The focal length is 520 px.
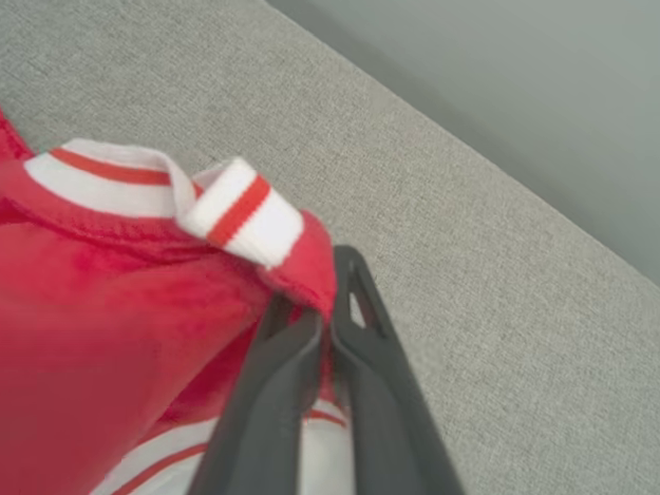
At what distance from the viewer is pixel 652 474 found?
0.989 ft

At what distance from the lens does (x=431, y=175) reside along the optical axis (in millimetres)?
297

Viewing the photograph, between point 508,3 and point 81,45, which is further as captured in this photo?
point 508,3

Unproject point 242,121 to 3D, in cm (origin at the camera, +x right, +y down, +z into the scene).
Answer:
(-4.4, -6.3, 25.5)

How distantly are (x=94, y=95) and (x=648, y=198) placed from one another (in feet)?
1.45

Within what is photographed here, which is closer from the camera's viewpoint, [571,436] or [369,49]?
[571,436]

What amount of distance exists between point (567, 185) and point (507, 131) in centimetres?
7.6

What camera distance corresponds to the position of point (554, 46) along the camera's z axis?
38.6 centimetres

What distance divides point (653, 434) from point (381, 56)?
14.42 inches

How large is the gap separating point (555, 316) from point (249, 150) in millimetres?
195

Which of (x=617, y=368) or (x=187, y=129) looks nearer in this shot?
(x=187, y=129)

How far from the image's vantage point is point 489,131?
19.40 inches

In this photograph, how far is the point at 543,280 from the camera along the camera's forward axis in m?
0.31

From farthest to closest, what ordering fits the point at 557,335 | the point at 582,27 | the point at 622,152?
the point at 622,152
the point at 582,27
the point at 557,335

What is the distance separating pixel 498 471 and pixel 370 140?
17.9cm

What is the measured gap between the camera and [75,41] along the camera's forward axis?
0.23 m

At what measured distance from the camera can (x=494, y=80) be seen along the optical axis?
443 millimetres

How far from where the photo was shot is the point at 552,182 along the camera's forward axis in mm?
497

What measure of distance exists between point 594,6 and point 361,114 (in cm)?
19.3

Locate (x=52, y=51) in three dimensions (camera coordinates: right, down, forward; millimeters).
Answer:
(-128, -90, 225)

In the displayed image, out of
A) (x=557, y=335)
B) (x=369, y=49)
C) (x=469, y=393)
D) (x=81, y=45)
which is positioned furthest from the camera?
(x=369, y=49)

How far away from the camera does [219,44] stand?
0.26 m

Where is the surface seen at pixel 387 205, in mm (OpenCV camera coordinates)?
(30, -22, 275)
